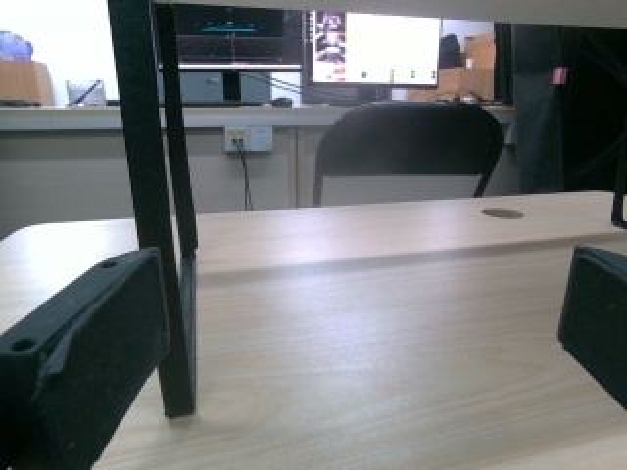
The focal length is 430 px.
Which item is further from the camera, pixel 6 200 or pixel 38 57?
pixel 38 57

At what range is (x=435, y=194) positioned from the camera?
5.531 feet

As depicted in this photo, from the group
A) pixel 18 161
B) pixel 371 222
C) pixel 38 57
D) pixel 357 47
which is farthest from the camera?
pixel 38 57

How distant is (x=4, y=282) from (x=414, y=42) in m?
1.837

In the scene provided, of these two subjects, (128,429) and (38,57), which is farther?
(38,57)

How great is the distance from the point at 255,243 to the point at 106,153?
1197 millimetres

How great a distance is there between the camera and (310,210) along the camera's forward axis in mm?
537

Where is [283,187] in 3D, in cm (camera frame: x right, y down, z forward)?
(-11.1, -17.7, 157.6)

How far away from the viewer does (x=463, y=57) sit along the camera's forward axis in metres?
2.148

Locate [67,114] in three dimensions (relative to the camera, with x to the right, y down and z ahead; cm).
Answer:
(-76.4, -37.5, 132.9)

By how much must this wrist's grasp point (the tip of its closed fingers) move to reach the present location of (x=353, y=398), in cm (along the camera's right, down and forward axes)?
(0.7, 7.0, 8.8)

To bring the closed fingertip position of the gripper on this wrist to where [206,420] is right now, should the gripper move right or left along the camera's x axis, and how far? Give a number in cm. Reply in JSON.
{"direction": "left", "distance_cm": 5.9}

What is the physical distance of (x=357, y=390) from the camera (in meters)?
0.207

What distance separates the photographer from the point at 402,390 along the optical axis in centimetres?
20.7

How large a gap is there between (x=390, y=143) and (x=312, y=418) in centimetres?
82.7

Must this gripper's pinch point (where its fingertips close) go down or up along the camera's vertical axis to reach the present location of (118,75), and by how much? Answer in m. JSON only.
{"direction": "up", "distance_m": 0.062}

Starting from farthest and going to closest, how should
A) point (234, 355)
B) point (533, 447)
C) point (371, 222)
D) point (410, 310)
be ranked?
point (371, 222)
point (410, 310)
point (234, 355)
point (533, 447)

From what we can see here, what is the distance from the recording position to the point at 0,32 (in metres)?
3.627

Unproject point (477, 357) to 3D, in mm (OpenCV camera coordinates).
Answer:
(91, 68, 232)

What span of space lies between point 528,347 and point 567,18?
0.297 m

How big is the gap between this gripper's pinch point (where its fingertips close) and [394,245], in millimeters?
302

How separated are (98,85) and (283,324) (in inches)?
60.11

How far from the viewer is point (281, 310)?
11.28 inches

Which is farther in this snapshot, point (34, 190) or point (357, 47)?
point (357, 47)

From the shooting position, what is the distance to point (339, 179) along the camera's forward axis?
5.120 ft

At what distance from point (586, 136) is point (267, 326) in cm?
150.6

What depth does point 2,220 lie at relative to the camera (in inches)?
54.38
